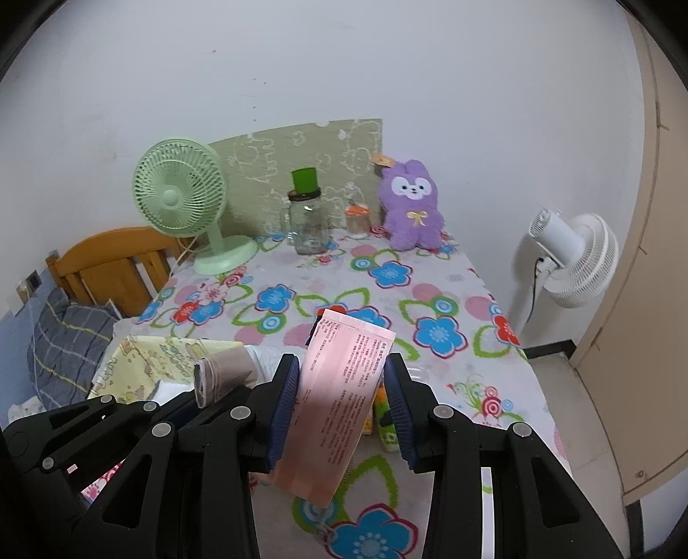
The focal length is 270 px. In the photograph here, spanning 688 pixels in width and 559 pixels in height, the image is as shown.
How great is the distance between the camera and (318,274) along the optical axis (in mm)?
530

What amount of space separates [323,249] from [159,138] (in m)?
0.573

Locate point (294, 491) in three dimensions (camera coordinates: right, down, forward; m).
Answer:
(-0.022, 0.094, 0.091)

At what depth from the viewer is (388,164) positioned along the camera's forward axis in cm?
59.3

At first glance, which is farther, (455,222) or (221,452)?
(455,222)

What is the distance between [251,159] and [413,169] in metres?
0.401

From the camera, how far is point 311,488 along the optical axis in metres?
0.091

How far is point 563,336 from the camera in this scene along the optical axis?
39.19 inches

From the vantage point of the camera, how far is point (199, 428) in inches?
2.71

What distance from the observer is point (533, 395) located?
25.8 centimetres

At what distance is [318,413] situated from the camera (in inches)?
4.22

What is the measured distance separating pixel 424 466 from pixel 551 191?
35.34 inches

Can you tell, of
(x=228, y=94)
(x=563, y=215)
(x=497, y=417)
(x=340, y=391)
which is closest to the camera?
(x=340, y=391)

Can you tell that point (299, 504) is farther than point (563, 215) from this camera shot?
No

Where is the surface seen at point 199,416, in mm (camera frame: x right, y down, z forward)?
(-61, 57, 90)

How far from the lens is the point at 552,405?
2.794 ft

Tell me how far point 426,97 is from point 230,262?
611 millimetres

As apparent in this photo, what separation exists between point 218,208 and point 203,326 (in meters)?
0.233

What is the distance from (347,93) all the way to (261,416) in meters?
0.653

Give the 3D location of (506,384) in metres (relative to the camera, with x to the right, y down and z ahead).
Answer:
(0.210, 0.133, 0.281)

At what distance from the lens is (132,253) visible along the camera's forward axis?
69.7cm

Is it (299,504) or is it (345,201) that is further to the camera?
(345,201)

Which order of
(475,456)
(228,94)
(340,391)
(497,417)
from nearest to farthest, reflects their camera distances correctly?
(475,456) < (340,391) < (497,417) < (228,94)
